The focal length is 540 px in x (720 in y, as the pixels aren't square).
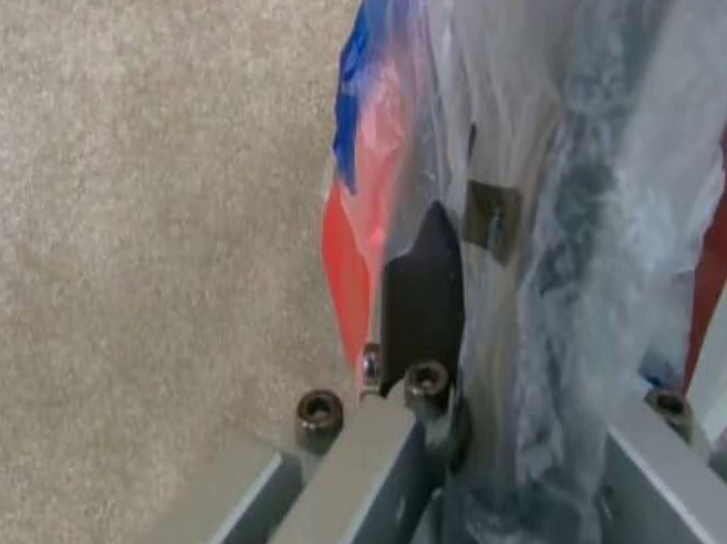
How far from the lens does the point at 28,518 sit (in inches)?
15.31

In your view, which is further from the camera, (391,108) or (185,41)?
(185,41)

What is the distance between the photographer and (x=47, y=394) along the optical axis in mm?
403

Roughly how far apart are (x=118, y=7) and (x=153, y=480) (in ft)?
0.937

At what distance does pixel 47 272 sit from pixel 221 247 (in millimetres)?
126

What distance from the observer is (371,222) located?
5.65 inches

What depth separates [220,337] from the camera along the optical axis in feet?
1.386

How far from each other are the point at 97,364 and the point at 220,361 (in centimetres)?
8.7

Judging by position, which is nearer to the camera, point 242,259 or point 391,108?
point 391,108

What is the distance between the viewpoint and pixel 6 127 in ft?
1.402

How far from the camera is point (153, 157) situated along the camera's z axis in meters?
0.436

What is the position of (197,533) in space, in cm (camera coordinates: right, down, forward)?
(-2.2, 2.6, 7.4)

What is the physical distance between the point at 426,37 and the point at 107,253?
1.189ft

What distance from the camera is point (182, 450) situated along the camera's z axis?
404mm

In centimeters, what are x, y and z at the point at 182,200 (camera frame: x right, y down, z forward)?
(-14.2, -4.3, 43.4)

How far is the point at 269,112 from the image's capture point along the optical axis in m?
0.457

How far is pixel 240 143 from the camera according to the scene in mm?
449

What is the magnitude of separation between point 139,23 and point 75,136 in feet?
0.285

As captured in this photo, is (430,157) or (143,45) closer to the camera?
(430,157)

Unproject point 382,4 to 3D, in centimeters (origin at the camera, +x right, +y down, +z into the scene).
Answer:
(0.5, -5.3, 13.9)

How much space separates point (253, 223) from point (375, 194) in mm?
313
